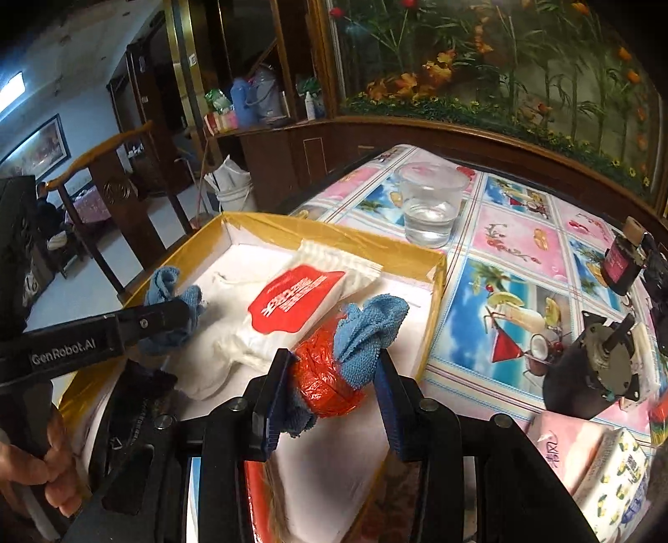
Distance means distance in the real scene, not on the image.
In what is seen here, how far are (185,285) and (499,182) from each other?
1.739ft

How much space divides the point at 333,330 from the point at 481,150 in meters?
1.169

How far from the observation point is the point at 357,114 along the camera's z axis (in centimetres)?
110.9

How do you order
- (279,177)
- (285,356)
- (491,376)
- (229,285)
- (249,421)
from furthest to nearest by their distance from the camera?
(279,177), (229,285), (491,376), (285,356), (249,421)

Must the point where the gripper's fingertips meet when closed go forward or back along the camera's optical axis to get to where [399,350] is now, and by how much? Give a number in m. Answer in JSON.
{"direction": "forward", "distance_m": 0.047}

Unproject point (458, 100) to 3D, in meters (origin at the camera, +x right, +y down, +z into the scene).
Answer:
(0.586, -0.852, 0.821)

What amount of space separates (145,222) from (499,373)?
102.6 centimetres

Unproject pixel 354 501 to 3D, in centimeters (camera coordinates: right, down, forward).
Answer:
(1.4, 12.0, 10.8)

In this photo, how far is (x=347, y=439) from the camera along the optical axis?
0.137 meters

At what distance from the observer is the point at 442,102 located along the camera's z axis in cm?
86.3

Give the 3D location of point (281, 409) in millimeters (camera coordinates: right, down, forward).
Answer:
(-19, 47, 92)

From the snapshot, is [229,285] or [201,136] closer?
[229,285]

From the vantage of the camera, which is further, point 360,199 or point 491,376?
point 360,199

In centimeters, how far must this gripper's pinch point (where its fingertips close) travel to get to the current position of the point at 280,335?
3.4

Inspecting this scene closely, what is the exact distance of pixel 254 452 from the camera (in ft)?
0.216

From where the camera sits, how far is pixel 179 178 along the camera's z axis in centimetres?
231.9

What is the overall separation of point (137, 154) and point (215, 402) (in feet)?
13.500

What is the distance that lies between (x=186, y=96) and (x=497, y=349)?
240.9cm

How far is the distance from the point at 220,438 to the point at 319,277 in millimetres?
132

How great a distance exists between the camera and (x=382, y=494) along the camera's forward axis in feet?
0.365

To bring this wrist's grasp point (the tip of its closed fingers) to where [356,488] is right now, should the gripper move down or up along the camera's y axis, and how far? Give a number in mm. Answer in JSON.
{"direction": "down", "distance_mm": 77}

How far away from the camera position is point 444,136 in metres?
0.916

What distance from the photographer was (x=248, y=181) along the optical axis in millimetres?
1629

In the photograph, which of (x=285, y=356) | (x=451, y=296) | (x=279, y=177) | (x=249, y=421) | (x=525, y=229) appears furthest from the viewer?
(x=279, y=177)

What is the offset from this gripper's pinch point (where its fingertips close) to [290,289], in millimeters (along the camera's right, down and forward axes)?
(-26, -36, 36)

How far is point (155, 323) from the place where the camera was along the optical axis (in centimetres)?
12.9

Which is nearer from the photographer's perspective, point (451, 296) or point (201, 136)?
point (451, 296)
